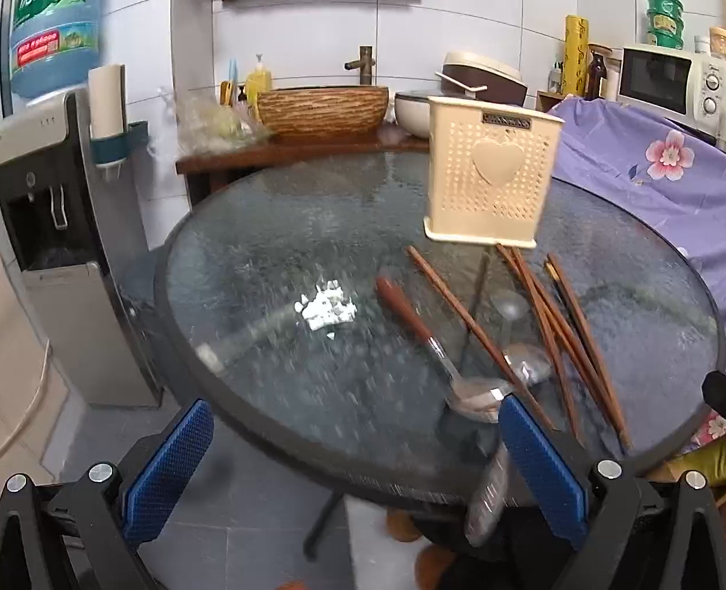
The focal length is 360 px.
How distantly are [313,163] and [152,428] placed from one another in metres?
0.898

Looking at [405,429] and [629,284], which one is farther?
[629,284]

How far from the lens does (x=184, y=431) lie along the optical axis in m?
0.086

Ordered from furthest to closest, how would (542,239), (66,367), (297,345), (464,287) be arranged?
(66,367)
(542,239)
(464,287)
(297,345)

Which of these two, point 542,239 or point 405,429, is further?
point 542,239

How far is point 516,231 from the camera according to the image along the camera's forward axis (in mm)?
377

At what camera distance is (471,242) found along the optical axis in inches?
15.26

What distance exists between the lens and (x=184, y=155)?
0.799 meters

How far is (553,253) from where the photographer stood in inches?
14.87

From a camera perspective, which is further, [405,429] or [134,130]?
[134,130]

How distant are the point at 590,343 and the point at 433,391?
14.2 cm

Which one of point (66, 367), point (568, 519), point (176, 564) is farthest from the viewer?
point (66, 367)

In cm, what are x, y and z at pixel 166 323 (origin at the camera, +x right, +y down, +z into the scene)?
(-16.7, 2.4, 26.7)

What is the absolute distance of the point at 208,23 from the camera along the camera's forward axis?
871 millimetres

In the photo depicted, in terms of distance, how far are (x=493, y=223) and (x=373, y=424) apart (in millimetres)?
275

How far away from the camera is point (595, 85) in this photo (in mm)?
883

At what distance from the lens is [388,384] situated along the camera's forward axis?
0.733 ft

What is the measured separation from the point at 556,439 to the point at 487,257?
304 mm

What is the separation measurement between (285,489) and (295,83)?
130.2 cm

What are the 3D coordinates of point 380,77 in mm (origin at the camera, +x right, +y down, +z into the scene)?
(67, -798, 1127)

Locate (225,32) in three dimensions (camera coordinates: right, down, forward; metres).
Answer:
(-0.486, -0.939, 0.939)

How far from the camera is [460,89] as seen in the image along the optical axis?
0.912 metres

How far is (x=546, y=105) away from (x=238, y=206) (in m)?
1.340
